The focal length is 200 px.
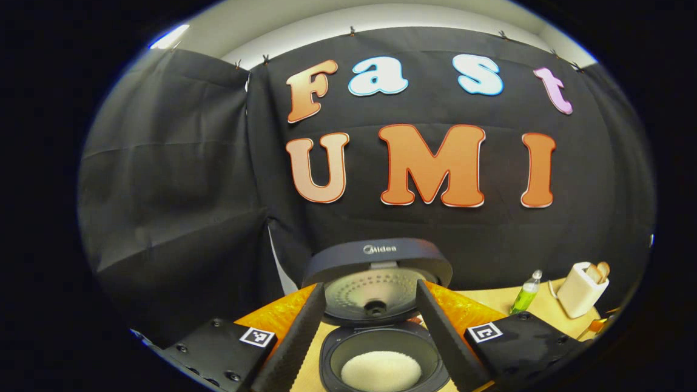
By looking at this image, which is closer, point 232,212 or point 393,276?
point 393,276

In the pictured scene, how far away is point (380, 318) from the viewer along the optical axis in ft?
0.988

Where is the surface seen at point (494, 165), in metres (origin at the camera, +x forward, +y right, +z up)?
(0.492, 0.470, 0.117)

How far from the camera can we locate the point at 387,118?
0.619 m

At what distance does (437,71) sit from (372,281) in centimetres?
76.6

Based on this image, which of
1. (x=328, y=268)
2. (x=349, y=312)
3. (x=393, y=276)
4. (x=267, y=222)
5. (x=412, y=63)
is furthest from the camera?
(x=267, y=222)

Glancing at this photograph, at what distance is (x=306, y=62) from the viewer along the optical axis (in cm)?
73.8

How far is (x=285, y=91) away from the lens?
2.629 feet

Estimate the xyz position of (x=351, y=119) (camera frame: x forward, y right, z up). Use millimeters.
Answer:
(678, 7, 325)

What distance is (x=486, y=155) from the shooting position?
0.499 metres

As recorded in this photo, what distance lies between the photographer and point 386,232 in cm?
69.9

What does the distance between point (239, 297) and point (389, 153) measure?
1023 mm

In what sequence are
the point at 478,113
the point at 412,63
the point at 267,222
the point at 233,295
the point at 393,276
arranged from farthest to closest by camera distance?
the point at 267,222
the point at 233,295
the point at 412,63
the point at 478,113
the point at 393,276

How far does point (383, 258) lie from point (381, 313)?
0.601 ft

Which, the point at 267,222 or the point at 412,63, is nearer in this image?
the point at 412,63

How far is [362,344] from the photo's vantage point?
0.278m

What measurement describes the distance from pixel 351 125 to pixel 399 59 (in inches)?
15.00

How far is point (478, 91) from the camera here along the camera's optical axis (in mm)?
464

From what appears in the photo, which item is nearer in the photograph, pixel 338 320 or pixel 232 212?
pixel 338 320

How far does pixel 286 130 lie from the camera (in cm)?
82.8

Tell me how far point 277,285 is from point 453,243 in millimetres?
1039

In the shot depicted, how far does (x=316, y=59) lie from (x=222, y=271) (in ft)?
3.895

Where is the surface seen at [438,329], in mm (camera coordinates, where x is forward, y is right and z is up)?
(76, 50, -86)
